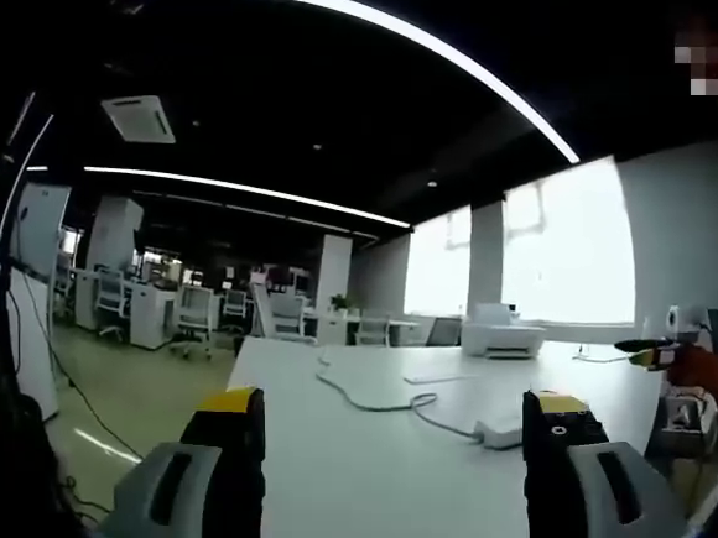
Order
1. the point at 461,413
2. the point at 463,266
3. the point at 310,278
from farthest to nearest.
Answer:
the point at 310,278, the point at 463,266, the point at 461,413

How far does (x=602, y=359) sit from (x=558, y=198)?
229.0 centimetres

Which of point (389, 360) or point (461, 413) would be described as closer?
point (461, 413)

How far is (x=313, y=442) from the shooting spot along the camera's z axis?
0.945 ft

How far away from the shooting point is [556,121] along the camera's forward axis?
1685 millimetres

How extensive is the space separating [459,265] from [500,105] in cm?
249.3

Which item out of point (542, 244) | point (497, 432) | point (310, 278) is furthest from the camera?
point (310, 278)

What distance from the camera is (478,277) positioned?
3.342 meters

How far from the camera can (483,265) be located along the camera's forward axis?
3.292 m

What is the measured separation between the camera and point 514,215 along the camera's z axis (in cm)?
292.0

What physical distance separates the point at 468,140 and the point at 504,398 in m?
2.756

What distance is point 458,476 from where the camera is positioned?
209mm

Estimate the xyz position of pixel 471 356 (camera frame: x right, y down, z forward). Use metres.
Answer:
(0.526, 0.420, 1.109)

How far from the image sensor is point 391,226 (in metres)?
5.654

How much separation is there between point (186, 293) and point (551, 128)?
4225 mm

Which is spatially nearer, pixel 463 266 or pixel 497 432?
pixel 497 432

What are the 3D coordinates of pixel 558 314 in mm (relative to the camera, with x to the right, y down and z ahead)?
(2111, 488, 2147)

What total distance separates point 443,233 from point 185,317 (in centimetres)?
415.3

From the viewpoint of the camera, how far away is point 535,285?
8.200 feet

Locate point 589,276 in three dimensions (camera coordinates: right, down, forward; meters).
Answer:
(2.306, 0.064, 1.859)

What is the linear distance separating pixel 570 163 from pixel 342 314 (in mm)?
3716

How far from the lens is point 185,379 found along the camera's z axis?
1931 millimetres

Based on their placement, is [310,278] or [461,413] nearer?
[461,413]
